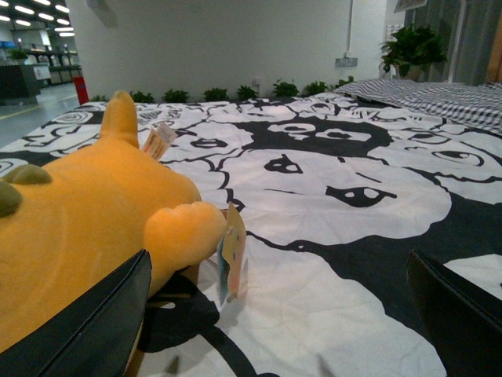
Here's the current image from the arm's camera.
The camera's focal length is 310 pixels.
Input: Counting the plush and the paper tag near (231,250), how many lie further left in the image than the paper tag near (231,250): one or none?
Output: One.
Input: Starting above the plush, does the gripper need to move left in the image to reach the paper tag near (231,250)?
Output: No.
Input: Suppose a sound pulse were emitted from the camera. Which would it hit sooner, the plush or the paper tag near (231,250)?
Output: The plush.
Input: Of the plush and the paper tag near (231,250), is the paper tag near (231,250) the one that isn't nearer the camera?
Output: Yes.
